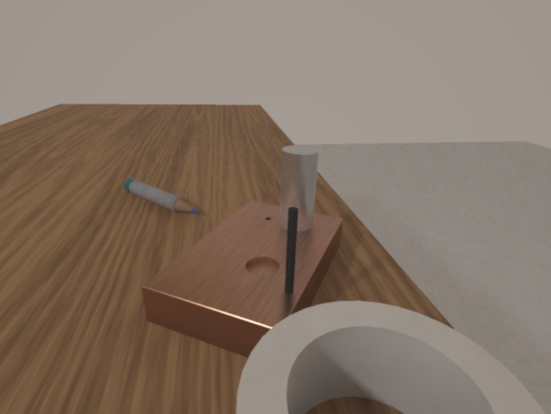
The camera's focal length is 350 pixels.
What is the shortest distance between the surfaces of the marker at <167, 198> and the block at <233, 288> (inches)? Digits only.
2
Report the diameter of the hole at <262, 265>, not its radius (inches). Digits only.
1
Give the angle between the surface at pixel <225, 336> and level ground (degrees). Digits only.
90
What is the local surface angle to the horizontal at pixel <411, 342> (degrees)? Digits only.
90
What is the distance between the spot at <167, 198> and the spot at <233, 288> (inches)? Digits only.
8
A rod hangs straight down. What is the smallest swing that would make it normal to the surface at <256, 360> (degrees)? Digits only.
0
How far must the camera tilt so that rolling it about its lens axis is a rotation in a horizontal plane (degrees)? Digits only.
66
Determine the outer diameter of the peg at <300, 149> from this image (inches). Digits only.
1
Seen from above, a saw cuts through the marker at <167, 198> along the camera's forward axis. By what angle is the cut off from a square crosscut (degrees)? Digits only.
37
